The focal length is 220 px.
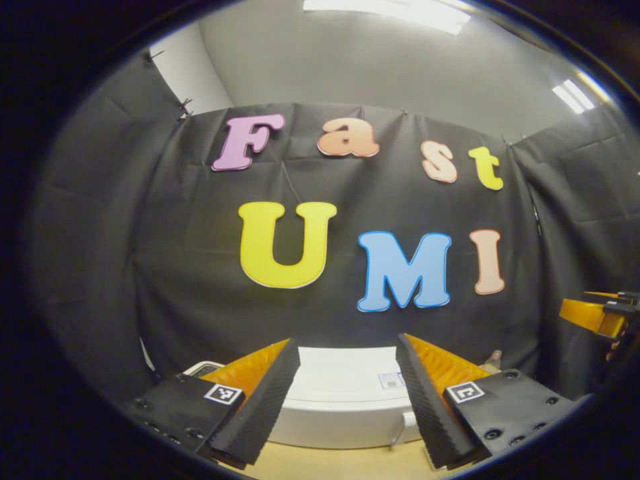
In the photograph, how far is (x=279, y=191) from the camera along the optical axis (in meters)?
0.748

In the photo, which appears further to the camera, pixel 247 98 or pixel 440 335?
pixel 247 98

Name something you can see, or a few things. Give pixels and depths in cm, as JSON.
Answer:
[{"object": "microwave oven", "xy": [344, 400], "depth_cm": 28.3}]

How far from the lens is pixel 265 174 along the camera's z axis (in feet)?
2.492

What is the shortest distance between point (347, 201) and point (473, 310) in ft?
2.286

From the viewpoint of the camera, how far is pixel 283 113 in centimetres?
82.1

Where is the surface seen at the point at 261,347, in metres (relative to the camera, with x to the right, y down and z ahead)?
(-0.212, 0.410, 0.626)

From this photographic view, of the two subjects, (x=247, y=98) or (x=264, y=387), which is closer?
(x=264, y=387)

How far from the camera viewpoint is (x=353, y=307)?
674 millimetres

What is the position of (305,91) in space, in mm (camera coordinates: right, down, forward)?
(-210, -1774, 1733)

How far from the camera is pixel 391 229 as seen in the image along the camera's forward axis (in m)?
0.717

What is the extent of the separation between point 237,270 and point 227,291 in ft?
0.299

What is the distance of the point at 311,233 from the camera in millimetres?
710

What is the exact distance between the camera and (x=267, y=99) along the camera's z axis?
6.155ft

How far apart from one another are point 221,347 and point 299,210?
2.059 feet

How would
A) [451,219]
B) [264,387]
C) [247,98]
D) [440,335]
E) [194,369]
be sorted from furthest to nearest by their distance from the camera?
[247,98], [451,219], [440,335], [194,369], [264,387]

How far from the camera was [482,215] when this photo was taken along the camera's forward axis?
28.52 inches

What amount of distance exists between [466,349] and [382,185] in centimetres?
83.7
